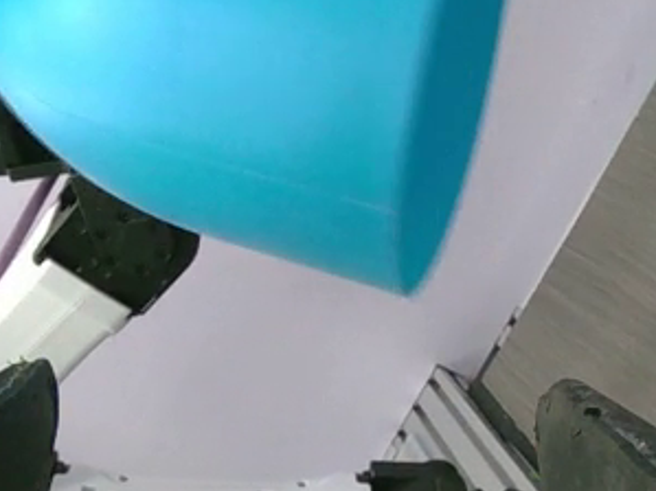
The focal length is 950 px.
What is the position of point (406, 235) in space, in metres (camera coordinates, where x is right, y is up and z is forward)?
(0.012, 0.001, 0.144)

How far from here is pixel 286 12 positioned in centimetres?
13.6

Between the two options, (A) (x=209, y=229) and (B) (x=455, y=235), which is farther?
(B) (x=455, y=235)

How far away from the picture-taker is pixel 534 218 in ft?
2.834

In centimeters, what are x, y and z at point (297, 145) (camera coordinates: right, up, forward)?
(-0.5, 1.4, 13.8)

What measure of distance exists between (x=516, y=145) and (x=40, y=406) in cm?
76.5

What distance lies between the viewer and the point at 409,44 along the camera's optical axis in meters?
0.130

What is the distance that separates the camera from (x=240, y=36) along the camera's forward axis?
13.8cm

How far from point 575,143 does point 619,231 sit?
0.139 meters

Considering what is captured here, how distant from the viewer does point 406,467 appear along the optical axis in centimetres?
59.3

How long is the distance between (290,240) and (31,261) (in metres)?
0.317

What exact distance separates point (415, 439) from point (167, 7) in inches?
30.67

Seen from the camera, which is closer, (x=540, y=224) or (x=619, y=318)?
(x=619, y=318)

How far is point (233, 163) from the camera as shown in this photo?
0.472 feet

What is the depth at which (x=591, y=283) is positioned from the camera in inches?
29.30

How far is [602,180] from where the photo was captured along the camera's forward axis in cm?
79.7

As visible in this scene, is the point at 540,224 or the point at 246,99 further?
the point at 540,224

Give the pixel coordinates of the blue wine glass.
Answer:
[253,40]
